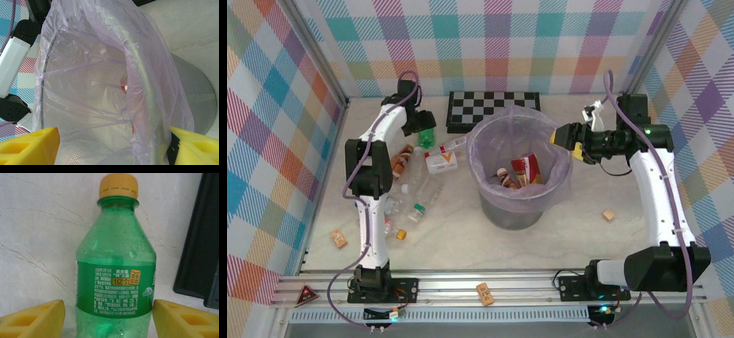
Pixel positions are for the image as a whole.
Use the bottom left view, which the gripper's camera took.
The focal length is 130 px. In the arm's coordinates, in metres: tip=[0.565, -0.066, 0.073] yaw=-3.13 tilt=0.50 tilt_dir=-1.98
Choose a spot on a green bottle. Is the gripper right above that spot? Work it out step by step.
Green bottle: pixel (114, 276)
Spot straight below the gripper: (108, 307)
Offset right in the image: about -0.001 m
Offset up in the image: about 0.023 m
Image right, in the arm's axes = (cos(yaw), sin(yaw)) = (cos(-3.13), sin(-3.13)) = (-1.000, -0.012)
Image up, in the arm's axes = (-sin(yaw), cos(yaw)) = (0.012, -1.000)
Move = offset right * image right + offset up * image up = -0.001 * (-1.000, -0.012) + 0.023 * (0.012, -1.000) = (0.001, -0.023) m
Target = tip + move = (0.565, -0.066) + (0.001, -0.023) = (0.566, -0.089) m
Distance to move = sqrt(0.001^2 + (-0.023)^2) = 0.023 m
Lined up (within 0.02 m)? 0.023 >= 0.02, so no
